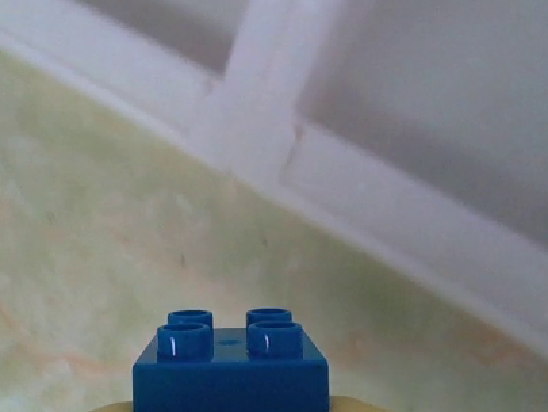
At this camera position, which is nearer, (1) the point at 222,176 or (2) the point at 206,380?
(2) the point at 206,380

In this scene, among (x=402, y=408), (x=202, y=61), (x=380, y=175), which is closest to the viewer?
(x=380, y=175)

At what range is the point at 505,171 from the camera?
0.632 ft

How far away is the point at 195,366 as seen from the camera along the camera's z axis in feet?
0.262

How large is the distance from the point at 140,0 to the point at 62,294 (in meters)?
0.117

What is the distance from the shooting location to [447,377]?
18.1 cm

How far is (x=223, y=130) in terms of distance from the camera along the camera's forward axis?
0.154m

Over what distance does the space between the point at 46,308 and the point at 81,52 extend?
0.091 meters

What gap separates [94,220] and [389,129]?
11.2 centimetres

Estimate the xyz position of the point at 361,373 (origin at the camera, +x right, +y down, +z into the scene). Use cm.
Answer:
(3.0, 5.7, 18.1)

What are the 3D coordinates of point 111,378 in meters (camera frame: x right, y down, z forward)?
(-0.057, 0.061, 0.179)

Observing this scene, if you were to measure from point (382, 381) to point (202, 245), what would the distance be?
0.077 meters

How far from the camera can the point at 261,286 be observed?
186mm

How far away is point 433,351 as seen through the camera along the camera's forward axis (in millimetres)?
183

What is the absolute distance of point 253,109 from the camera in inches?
5.74

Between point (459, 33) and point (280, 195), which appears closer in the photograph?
point (280, 195)

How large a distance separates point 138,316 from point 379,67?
12.6 centimetres

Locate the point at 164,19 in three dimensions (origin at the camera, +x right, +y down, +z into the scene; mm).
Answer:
(-43, -72, 202)

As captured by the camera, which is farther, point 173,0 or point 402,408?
point 173,0

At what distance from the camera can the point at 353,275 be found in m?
0.187

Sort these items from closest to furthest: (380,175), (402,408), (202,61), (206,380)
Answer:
1. (206,380)
2. (380,175)
3. (402,408)
4. (202,61)

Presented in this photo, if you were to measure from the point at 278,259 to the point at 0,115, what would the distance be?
121 millimetres

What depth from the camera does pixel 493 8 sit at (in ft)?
0.669
